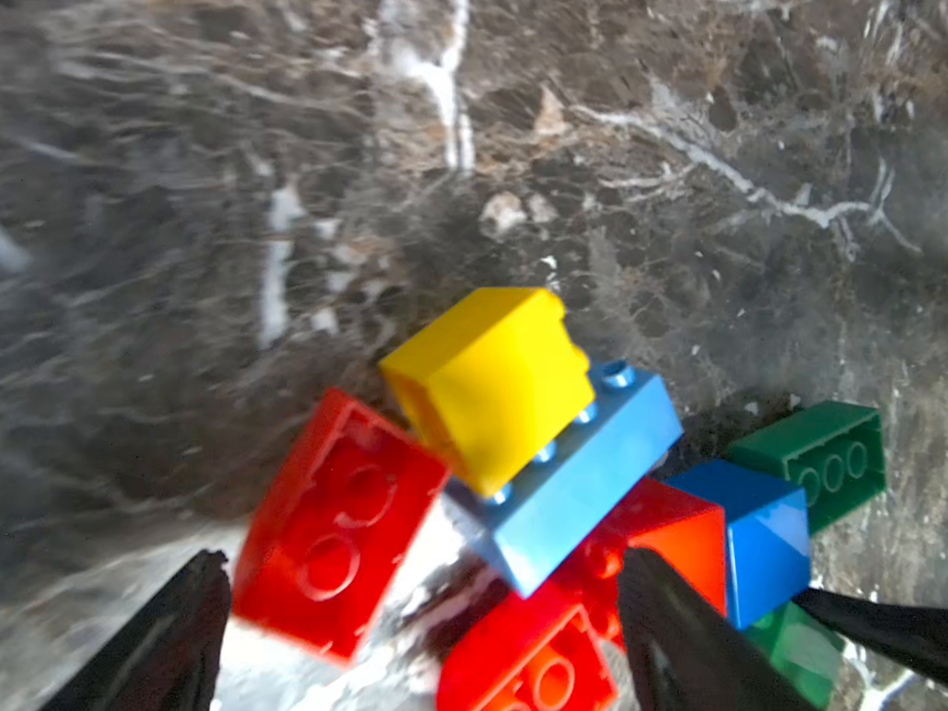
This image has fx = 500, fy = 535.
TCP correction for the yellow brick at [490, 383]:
right by 17 mm, then up by 17 mm
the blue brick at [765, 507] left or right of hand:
right
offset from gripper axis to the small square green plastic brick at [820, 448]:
right by 155 mm, then down by 49 mm
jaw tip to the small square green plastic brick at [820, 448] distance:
182 mm
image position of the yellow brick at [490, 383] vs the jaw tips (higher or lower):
higher
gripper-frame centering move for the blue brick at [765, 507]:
right by 112 mm, then down by 42 mm
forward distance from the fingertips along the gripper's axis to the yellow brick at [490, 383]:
33 mm
